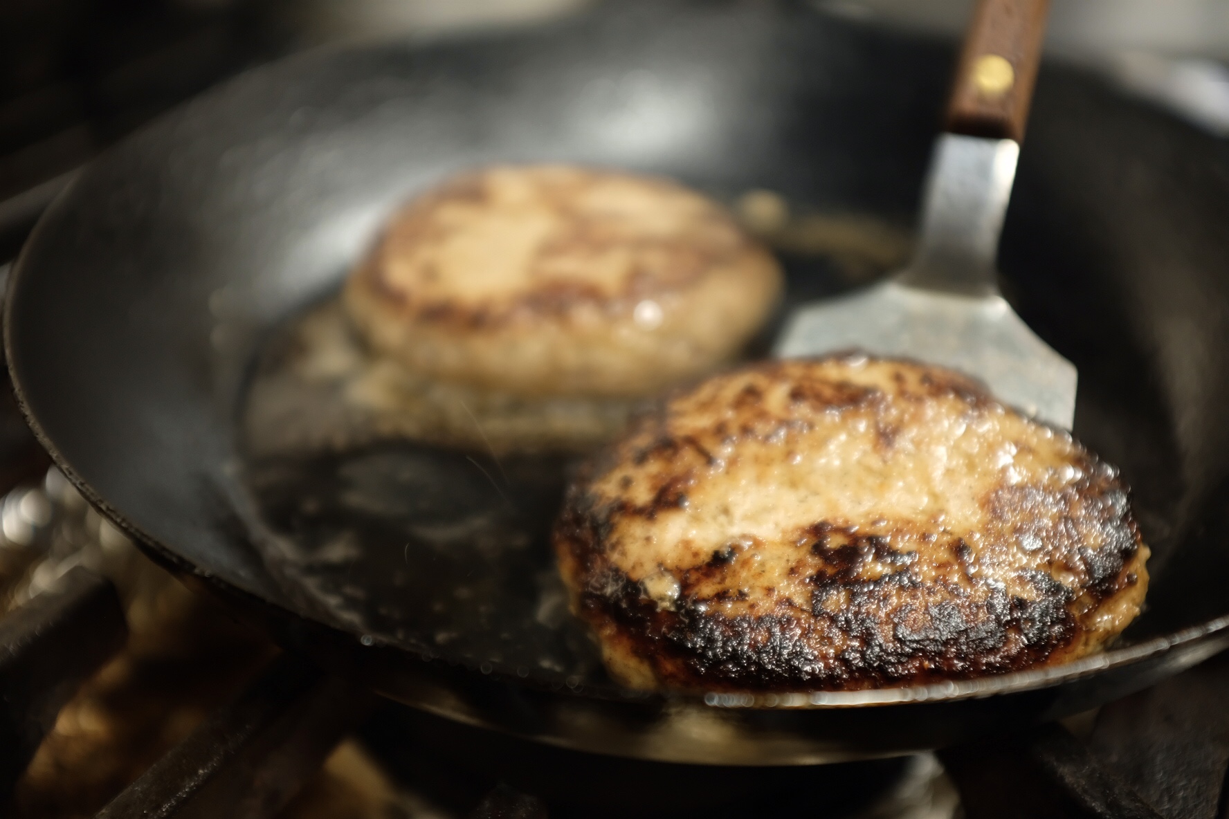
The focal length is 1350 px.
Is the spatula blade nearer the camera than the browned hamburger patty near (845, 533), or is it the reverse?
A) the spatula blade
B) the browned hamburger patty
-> B
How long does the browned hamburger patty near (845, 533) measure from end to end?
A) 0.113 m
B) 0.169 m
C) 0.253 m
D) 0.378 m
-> A
